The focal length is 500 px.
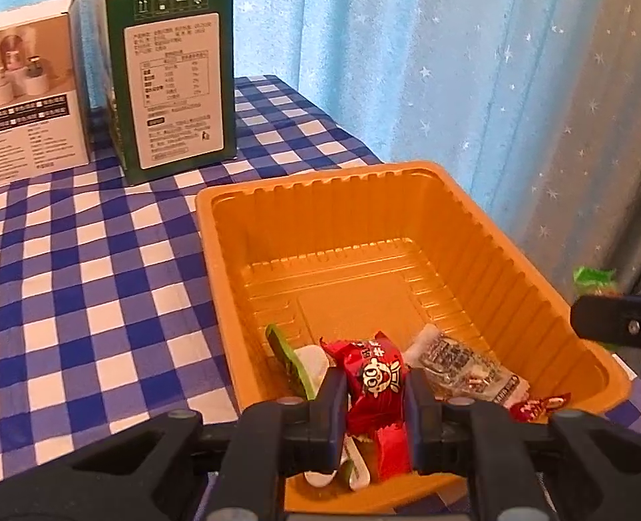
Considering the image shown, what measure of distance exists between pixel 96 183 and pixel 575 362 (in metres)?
0.48

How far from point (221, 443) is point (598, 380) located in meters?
0.25

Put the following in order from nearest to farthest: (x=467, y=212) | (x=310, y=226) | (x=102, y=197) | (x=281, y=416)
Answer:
(x=281, y=416), (x=467, y=212), (x=310, y=226), (x=102, y=197)

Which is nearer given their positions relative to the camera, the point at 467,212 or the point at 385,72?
the point at 467,212

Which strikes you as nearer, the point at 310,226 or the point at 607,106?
the point at 310,226

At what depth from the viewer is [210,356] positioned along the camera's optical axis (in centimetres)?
34.1

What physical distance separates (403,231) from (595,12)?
80.6 cm

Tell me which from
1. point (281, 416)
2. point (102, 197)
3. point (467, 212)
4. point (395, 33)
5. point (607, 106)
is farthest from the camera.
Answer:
point (607, 106)

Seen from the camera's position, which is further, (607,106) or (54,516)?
(607,106)

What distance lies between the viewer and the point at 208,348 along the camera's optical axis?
347mm

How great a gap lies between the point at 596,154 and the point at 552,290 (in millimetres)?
927

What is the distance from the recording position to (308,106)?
66.4 centimetres

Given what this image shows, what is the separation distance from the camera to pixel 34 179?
1.664 feet

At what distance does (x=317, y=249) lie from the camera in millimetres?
427

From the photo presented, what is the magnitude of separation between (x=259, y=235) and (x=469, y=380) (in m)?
0.20

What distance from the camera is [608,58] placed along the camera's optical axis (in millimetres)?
900

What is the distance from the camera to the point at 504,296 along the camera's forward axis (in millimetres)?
341

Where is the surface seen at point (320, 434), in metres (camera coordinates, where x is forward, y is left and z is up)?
(0.096, 0.001, -0.035)

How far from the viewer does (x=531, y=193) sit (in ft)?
3.81

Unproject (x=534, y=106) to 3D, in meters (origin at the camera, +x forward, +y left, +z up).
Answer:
(0.969, -0.457, 0.335)

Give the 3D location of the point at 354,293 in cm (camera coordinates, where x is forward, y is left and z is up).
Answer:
(39.6, -2.7, -2.6)

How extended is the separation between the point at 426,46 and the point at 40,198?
669mm

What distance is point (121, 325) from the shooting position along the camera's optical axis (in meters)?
0.36
